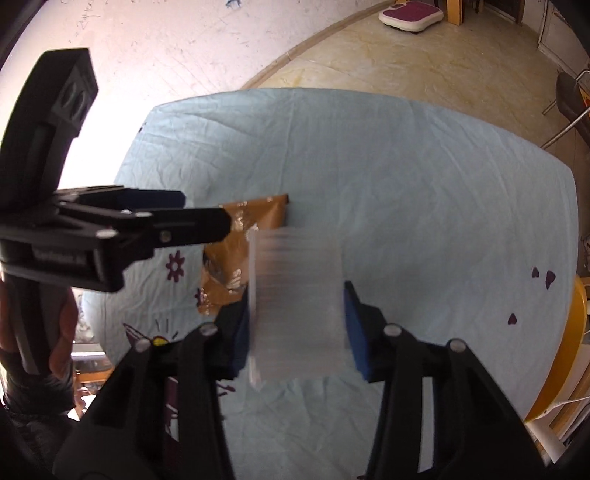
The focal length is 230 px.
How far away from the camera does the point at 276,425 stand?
11.7 centimetres

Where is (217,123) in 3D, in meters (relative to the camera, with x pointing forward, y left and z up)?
(0.202, 0.084, 0.112)

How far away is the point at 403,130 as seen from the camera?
0.454ft

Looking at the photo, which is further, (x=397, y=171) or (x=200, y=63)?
(x=200, y=63)

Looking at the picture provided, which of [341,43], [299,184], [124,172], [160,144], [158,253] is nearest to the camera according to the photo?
[299,184]

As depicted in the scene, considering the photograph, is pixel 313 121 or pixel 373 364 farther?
pixel 313 121

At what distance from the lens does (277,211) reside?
145mm

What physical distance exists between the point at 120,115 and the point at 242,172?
124.4cm

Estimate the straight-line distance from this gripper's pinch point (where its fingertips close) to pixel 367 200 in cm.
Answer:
7.2

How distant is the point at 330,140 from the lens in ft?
0.510

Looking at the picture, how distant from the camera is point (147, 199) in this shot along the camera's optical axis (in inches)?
5.84

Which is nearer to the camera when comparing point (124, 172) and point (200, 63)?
point (124, 172)

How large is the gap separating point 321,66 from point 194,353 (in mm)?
1544

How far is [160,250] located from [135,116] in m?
1.221

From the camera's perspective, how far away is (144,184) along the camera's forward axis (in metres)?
0.227

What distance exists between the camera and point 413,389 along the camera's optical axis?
0.154 ft

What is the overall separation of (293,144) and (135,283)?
0.684 ft

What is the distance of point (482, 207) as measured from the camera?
111mm

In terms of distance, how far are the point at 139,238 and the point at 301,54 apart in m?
1.727

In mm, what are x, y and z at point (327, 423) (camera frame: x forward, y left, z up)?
(109, -19, -124)

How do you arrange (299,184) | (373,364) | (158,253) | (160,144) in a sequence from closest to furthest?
(373,364), (299,184), (158,253), (160,144)

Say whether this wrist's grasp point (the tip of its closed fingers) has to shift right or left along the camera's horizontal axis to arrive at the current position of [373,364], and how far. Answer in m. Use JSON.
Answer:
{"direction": "right", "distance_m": 0.023}

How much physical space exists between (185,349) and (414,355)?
0.077 meters

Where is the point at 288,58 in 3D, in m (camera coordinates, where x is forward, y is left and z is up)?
(1.230, 0.071, 1.204)

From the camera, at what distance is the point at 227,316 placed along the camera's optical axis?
0.290 feet

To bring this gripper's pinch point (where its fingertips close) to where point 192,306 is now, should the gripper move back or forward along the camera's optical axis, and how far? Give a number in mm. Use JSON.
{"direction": "forward", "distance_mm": 32}

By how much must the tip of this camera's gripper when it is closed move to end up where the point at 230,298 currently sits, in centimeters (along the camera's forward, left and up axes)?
(1.5, 4.8, -0.7)
